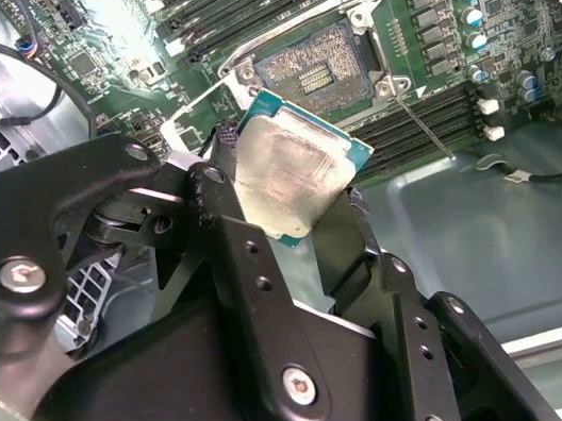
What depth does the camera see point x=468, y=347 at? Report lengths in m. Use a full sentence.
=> In this image, the depth of point x=468, y=347 is roughly 0.10 m.
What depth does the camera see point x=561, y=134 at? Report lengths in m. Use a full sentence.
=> In this image, the depth of point x=561, y=134 is roughly 0.26 m.
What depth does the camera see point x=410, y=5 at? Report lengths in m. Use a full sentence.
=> In this image, the depth of point x=410, y=5 is roughly 0.23 m.
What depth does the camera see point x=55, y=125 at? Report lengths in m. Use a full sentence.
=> In this image, the depth of point x=55, y=125 is roughly 0.28 m.
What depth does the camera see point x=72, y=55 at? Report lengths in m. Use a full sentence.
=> In this image, the depth of point x=72, y=55 is roughly 0.24 m.
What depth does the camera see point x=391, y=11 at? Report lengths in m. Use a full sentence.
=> In this image, the depth of point x=391, y=11 is roughly 0.24 m.
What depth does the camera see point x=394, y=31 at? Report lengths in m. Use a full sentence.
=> As far as I can tell, point x=394, y=31 is 0.24 m from the camera.
